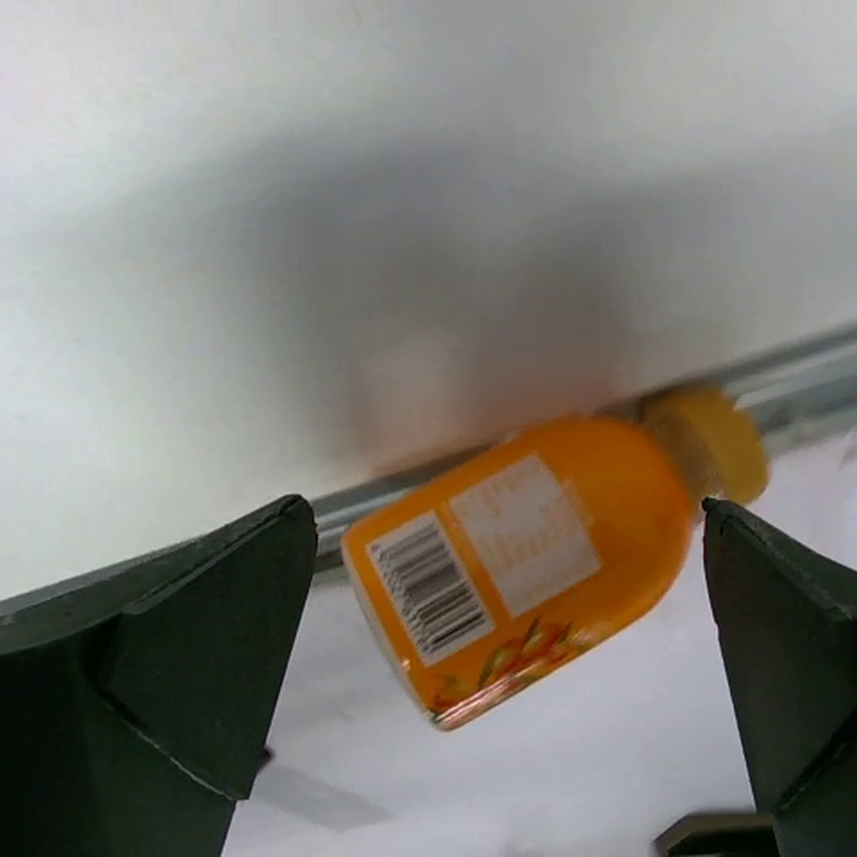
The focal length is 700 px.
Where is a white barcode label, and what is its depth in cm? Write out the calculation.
Pixel: (440, 606)
Opposite edges: (397, 529), (461, 647)
Size in pixels = √((461 - 397)² + (647 - 529)²) = 134 px
Real size ≈ 3.4 cm
Depth = focal length × real size / size in pixels = 700 × 3.4 / 134 = 17.8 cm
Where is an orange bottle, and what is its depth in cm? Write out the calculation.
Pixel: (547, 543)
Opposite edges: (381, 638), (756, 430)
Size in pixels = √((756 - 381)² + (638 - 430)²) = 429 px
Real size ≈ 11.6 cm
Depth = focal length × real size / size in pixels = 700 × 11.6 / 429 = 18.9 cm
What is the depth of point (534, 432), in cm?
19.9
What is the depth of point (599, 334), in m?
0.187
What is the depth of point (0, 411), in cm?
17.6
